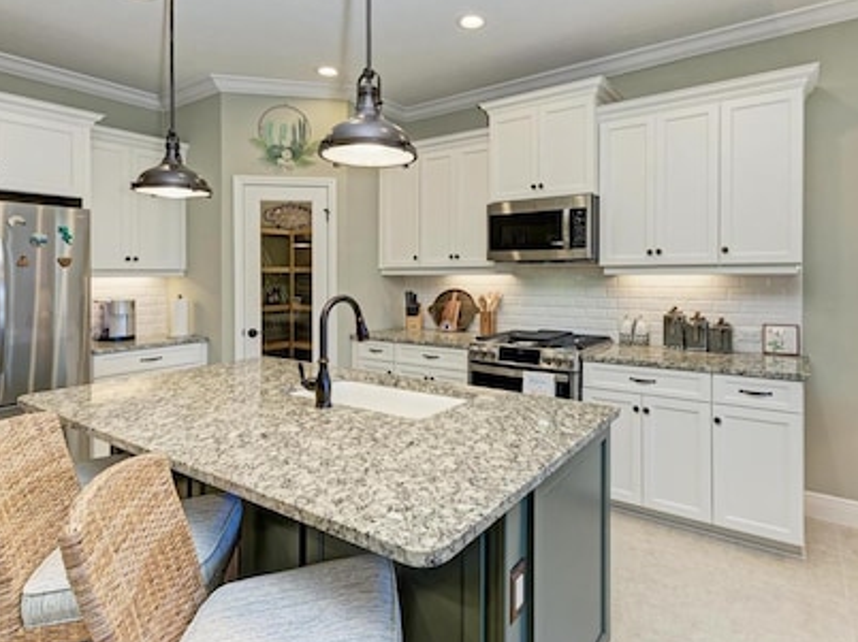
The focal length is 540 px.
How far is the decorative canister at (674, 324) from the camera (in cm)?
346.7
